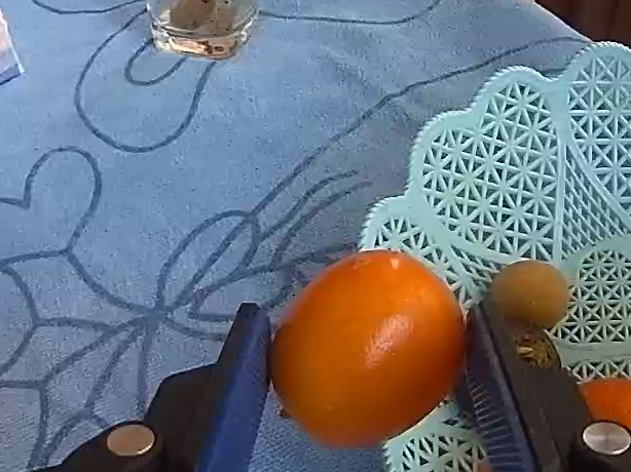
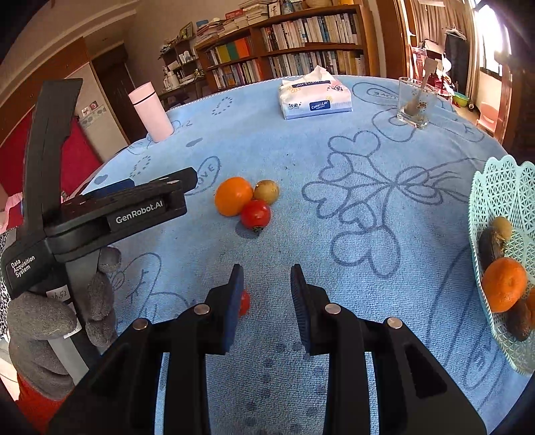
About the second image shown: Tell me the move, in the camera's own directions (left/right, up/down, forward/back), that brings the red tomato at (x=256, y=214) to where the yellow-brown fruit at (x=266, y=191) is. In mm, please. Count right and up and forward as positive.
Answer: 10, 22, 13
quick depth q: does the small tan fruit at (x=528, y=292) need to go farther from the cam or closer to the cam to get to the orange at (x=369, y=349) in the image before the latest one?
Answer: closer
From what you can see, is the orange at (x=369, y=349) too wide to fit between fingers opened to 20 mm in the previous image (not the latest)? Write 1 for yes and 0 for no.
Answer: 1
